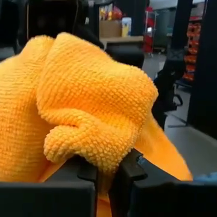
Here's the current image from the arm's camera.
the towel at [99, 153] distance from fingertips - 0.037 meters
